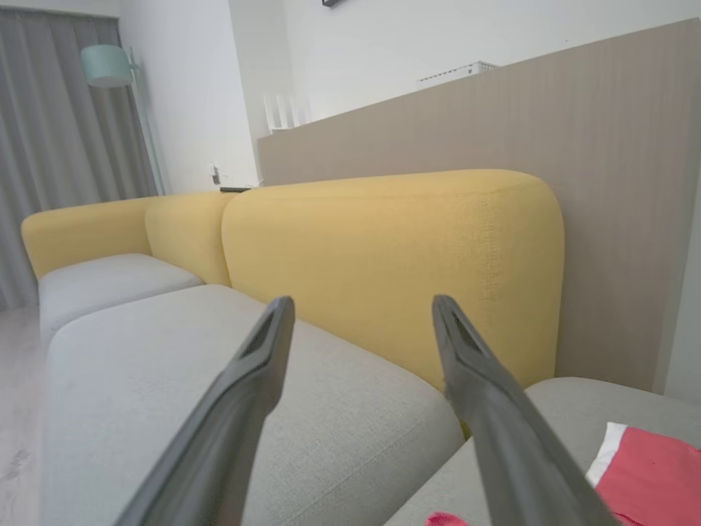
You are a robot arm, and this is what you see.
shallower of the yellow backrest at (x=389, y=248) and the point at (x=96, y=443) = point at (x=96, y=443)
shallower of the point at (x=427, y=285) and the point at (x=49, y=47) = point at (x=427, y=285)
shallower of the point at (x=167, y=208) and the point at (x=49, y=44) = point at (x=167, y=208)
